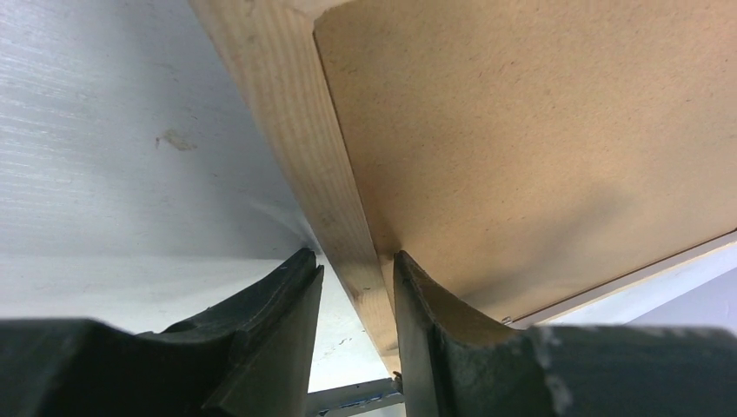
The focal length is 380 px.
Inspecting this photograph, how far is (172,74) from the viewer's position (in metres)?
0.078

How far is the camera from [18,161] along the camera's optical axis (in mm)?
81

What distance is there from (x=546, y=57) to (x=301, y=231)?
0.096 metres

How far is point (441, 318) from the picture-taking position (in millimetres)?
80

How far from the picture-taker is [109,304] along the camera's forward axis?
0.438ft

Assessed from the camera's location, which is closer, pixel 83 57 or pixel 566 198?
pixel 83 57

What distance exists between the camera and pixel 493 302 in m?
0.261

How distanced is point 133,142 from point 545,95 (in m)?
0.119

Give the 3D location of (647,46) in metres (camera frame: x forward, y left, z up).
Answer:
(0.119, -0.090, 0.053)

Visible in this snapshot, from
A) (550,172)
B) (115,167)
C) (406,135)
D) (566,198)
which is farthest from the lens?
(566,198)

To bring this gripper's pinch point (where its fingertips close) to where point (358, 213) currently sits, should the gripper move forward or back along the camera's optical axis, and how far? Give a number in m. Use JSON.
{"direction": "back", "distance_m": 0.023}

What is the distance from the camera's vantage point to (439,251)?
174mm

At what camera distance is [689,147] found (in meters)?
0.184

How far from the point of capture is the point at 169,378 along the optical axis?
0.153 feet

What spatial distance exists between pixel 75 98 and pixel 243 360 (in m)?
0.063

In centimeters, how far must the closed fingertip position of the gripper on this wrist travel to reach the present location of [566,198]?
10.8

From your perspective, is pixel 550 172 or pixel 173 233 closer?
pixel 173 233

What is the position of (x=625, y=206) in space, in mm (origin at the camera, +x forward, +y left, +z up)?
(212, -148, 4)

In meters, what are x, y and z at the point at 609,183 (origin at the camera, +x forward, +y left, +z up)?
(0.184, -0.120, 0.015)

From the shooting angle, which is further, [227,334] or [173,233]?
[173,233]

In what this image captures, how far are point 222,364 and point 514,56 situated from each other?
102 millimetres

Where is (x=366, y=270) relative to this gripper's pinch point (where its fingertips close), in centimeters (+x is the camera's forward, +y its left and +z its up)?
(0.4, -0.5, -0.6)

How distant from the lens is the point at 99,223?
103 millimetres

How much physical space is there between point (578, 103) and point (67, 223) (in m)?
0.161

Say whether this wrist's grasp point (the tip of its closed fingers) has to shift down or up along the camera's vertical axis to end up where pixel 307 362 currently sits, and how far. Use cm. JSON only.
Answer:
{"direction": "down", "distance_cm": 3.2}

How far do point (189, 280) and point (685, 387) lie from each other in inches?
5.58

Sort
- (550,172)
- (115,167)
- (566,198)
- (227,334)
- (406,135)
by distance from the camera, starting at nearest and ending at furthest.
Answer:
(227,334)
(115,167)
(406,135)
(550,172)
(566,198)
